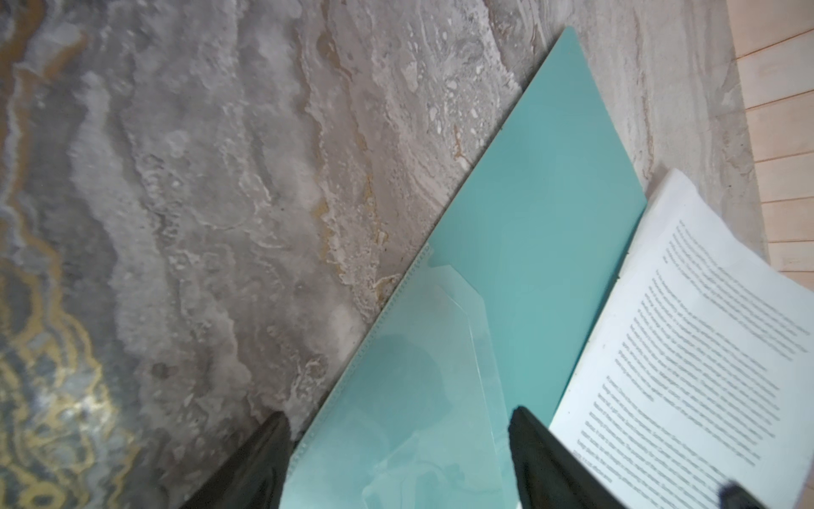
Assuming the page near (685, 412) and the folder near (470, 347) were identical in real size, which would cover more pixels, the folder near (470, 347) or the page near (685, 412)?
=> The folder
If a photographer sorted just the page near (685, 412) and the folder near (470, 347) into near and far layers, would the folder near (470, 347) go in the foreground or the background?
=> The foreground
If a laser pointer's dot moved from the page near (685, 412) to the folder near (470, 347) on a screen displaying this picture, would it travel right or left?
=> Left
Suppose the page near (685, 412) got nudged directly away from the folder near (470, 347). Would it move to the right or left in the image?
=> Right
